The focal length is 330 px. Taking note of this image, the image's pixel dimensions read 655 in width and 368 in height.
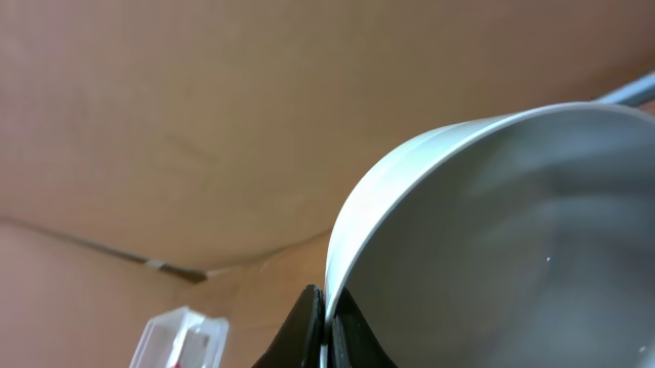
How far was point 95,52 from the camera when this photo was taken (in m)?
0.354

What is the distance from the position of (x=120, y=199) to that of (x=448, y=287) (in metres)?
0.654

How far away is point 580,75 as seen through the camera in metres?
0.313

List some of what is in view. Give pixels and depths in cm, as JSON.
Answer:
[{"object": "bowl", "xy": [492, 235], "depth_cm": 14.0}]

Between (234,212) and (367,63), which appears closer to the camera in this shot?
(367,63)

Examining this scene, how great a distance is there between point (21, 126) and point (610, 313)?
661 mm

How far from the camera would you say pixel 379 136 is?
0.409 m

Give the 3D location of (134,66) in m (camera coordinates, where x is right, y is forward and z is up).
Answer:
(-0.213, 0.362, 0.130)

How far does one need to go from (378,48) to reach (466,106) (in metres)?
0.118

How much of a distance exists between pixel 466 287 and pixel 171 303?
48.56 inches

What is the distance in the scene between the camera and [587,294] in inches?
5.16

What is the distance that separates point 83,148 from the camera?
499 millimetres

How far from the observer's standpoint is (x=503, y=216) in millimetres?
137

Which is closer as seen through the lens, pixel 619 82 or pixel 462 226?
pixel 462 226

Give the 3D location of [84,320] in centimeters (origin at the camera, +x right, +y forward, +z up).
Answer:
(-70.4, 95.1, -39.5)

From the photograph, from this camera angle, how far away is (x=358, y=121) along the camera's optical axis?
394 mm

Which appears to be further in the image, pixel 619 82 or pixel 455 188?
pixel 619 82

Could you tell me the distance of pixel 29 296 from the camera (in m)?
0.883
